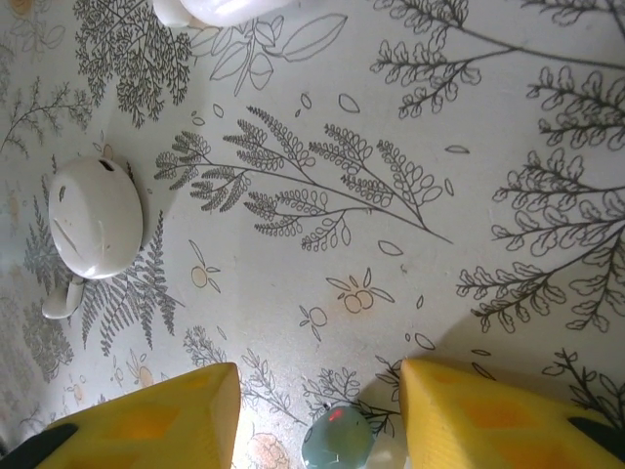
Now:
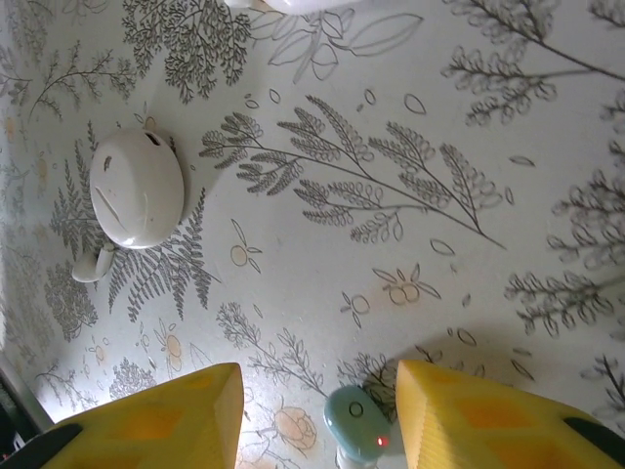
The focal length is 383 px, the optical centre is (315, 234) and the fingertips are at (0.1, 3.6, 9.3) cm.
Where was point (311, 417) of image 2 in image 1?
[282, 442]
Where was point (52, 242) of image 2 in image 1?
[26, 281]
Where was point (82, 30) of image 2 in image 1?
[41, 66]
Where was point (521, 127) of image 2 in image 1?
[452, 115]
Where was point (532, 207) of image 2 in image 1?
[473, 197]
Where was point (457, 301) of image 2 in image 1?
[411, 303]
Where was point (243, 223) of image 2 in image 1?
[200, 243]
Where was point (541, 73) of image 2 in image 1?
[464, 58]
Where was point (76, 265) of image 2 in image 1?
[46, 302]
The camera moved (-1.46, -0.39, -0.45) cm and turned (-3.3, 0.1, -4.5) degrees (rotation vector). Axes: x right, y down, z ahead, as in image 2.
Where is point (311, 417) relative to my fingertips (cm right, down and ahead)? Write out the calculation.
In image 1: (282, 442)
Lens distortion: small
With the camera's turn undone = (282, 442) rotated by (3.3, -0.1, 4.5) degrees = (267, 411)
Parallax in x = 267 - 311 = -44 px
Pixels from centre = 267 - 315 = -48 px
Depth = (focal length · move right - pixels from centre · move ahead) / parallax = (383 · (-1.46) - (-48) · (-0.45)) / (-44) = (-559.18 - 21.6) / (-44) = -580.78 / (-44) = 13.2 cm
Right of the camera = (x - centre x) · depth / focal length = (311 - 315) · 13.2 / 383 = -0.1 cm
Down from the camera = (y - centre y) · depth / focal length = (417 - 234) · 13.2 / 383 = 6.3 cm
Offset = (right, down, depth) - fingertips = (-0.1, 6.3, 13.2) - (0.1, 3.6, 9.3) = (-0.2, 2.7, 3.9) cm
Would the fingertips close on that exact spot? no
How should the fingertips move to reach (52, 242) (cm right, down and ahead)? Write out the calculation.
In image 1: (26, 281)
Lens distortion: small
With the camera's turn undone = (26, 281) rotated by (3.3, -0.1, 4.5) degrees = (24, 236)
Parallax in x = 24 - 52 = -28 px
Pixels from centre = 24 - 315 = -291 px
Depth = (focal length · move right - pixels from centre · move ahead) / parallax = (383 · (-1.46) - (-291) · (-0.45)) / (-28) = (-559.18 - 130.95) / (-28) = -690.13 / (-28) = 24.6 cm
Right of the camera ≈ -17.2 cm
Down from the camera ≈ 0.6 cm
Offset = (right, down, depth) - fingertips = (-17.2, 0.6, 24.6) - (0.1, 3.6, 9.3) = (-17.3, -3.0, 15.3) cm
Would the fingertips close on that exact spot? no
